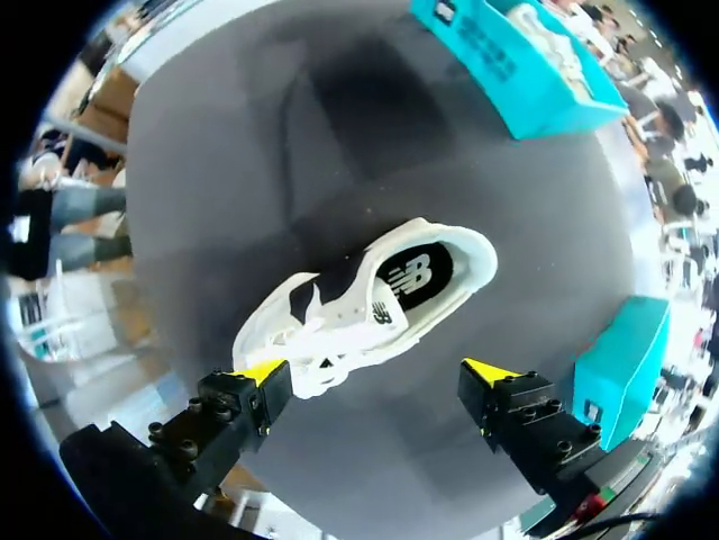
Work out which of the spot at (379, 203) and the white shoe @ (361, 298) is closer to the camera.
white shoe @ (361, 298)
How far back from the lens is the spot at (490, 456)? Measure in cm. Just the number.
31.3
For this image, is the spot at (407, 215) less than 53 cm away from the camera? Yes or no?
yes
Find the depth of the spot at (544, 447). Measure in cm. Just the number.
3.8
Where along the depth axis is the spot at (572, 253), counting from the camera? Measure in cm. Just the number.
29.6
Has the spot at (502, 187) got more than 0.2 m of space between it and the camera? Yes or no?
yes
